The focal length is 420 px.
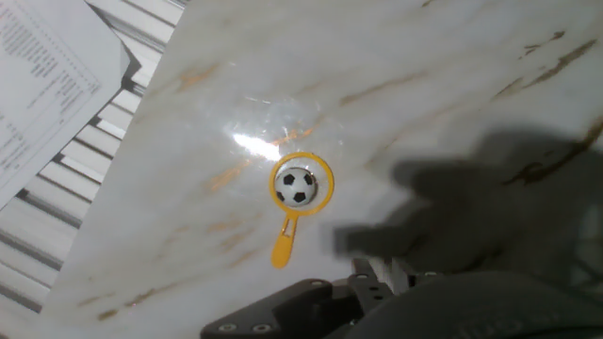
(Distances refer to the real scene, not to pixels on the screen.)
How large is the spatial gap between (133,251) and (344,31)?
0.933 feet

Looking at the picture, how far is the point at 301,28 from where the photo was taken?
15.52 inches

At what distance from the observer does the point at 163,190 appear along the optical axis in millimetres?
400

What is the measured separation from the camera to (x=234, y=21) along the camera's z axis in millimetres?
396

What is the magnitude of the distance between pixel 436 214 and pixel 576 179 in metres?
0.13

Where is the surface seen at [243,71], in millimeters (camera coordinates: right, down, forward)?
(-59, -93, 396)

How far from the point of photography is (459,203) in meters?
0.40

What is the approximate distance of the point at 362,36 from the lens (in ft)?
1.29

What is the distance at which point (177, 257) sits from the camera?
1.313 ft

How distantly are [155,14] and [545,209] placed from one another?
40.3 centimetres

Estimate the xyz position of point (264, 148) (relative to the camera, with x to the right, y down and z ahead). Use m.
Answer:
(-0.040, -0.021, 0.397)

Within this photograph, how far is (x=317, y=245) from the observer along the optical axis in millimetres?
398

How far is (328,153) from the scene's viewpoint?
1.300 feet

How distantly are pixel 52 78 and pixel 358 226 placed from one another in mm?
317

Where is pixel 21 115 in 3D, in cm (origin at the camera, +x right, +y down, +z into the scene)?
(-26.7, -5.2, 39.9)

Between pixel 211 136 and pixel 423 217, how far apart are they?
0.21 meters

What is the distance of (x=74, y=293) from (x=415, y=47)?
0.39 metres

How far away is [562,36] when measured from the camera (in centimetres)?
38.9
